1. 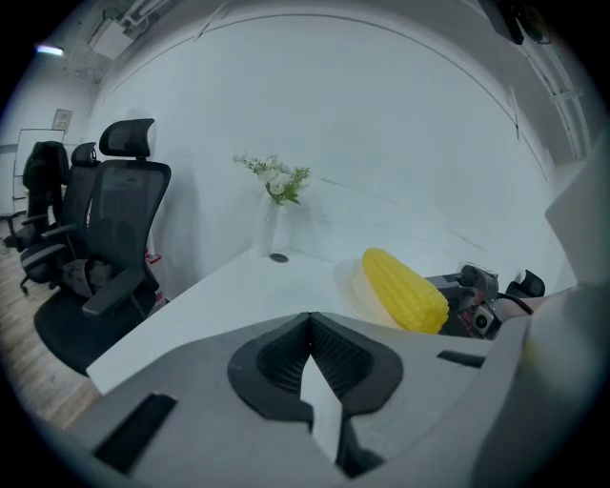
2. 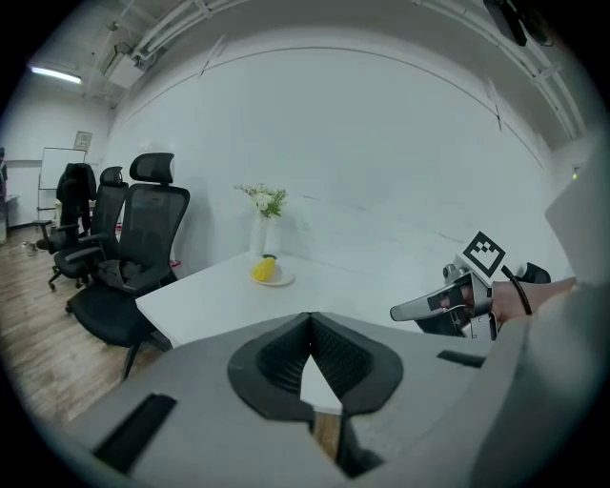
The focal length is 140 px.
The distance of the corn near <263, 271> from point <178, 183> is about 1.125 m.
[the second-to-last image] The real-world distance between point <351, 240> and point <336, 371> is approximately 0.567 m.
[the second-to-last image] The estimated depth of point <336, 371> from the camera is 0.072 m.
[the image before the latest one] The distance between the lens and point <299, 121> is 0.497 m.
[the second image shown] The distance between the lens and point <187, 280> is 0.341 m.
